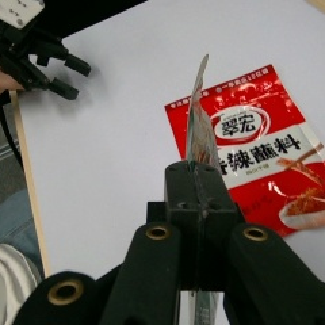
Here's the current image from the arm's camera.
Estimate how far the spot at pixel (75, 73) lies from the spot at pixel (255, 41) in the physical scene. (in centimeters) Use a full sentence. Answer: The estimated distance from the spot at pixel (75, 73) to the spot at pixel (255, 41) is 30.6 centimeters.
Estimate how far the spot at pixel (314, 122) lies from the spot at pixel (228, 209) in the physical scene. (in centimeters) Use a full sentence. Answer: The estimated distance from the spot at pixel (314, 122) to the spot at pixel (228, 209) is 33.5 centimeters.
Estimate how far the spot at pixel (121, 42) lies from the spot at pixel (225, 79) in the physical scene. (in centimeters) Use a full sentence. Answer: The estimated distance from the spot at pixel (121, 42) to the spot at pixel (225, 79) is 21.8 centimeters.
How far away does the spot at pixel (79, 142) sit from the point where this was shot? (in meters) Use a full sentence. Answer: Looking through the camera, the spot at pixel (79, 142) is about 0.430 meters away.
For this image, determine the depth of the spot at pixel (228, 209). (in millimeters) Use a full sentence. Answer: In this image, the depth of the spot at pixel (228, 209) is roughly 78 millimeters.
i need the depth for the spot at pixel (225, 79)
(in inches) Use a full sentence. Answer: The distance between the lens and the spot at pixel (225, 79) is 16.8 inches.
